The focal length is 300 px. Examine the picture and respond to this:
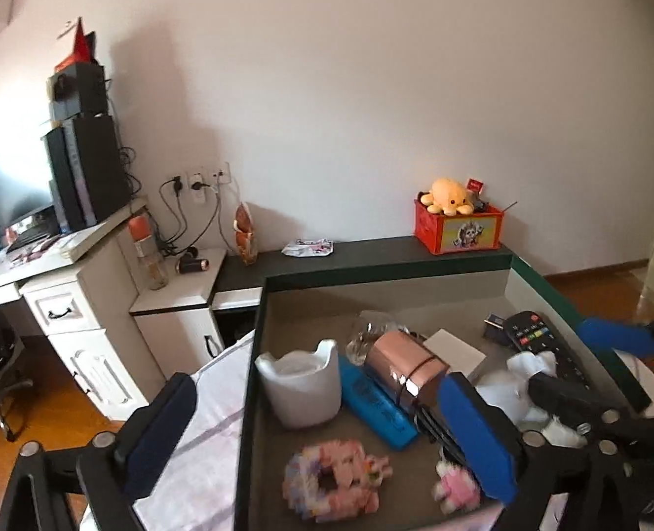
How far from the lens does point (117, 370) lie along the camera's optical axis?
0.772 metres

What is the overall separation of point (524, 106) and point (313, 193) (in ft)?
3.628

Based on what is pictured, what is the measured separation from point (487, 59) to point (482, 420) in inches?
57.82

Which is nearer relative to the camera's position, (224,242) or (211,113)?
(211,113)

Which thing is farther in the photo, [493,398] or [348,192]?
[348,192]

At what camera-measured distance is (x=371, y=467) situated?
0.147 metres

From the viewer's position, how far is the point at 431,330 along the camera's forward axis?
281mm

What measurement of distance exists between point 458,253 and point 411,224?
9.88 inches

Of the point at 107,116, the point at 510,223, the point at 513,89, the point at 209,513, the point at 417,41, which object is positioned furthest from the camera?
the point at 510,223

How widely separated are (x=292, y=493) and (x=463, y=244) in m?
1.135

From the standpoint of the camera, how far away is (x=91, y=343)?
708mm

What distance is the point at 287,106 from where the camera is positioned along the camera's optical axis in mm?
1004

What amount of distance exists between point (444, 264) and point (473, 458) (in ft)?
0.801

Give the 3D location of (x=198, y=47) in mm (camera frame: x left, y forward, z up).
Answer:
(462, 841, 827)

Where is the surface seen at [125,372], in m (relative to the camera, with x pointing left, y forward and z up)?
(0.650, 0.777, -0.333)

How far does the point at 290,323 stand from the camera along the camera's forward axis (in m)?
0.298

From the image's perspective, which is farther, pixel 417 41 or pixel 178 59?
pixel 417 41

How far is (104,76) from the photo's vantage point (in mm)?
731

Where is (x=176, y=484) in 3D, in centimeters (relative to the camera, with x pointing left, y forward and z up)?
(10.2, 14.9, -14.9)

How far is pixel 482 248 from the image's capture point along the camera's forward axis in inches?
44.28

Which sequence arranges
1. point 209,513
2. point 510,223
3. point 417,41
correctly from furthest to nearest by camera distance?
point 510,223
point 417,41
point 209,513

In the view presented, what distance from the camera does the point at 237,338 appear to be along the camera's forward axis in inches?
38.69

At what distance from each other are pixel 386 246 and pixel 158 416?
1.171 metres
